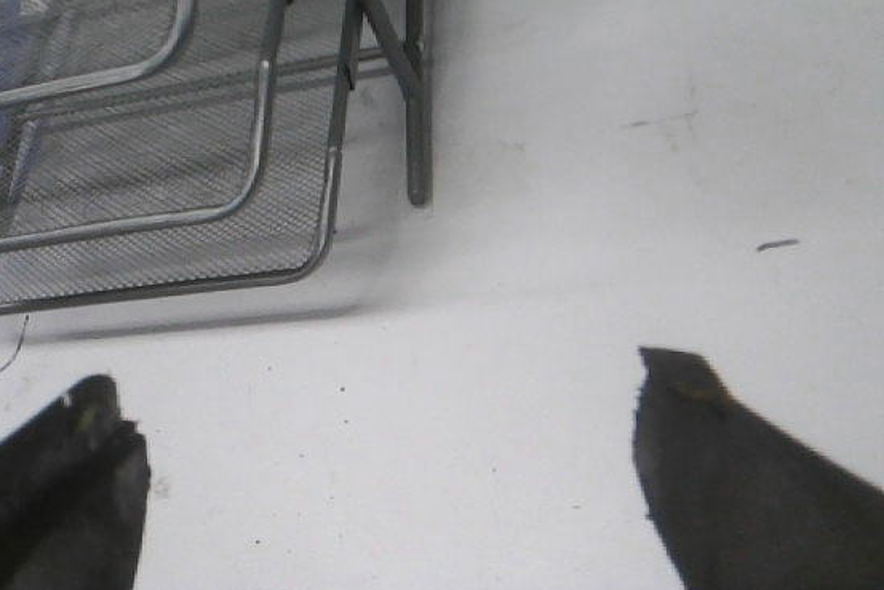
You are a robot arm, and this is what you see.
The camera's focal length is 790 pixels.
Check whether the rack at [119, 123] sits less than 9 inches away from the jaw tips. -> Nope
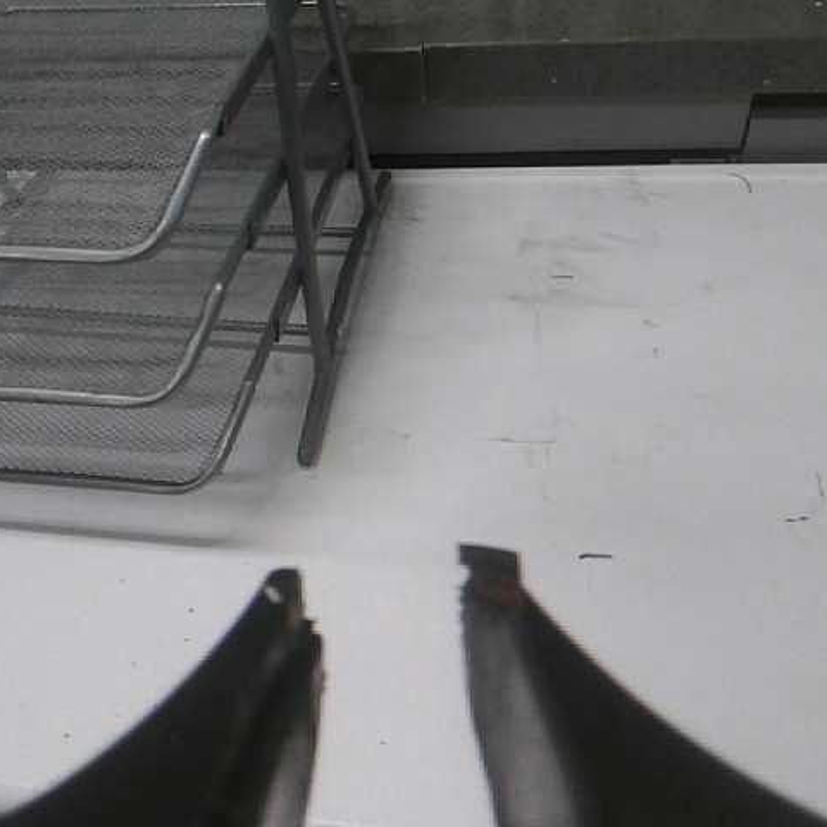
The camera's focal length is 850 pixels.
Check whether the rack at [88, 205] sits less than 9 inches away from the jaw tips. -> Nope
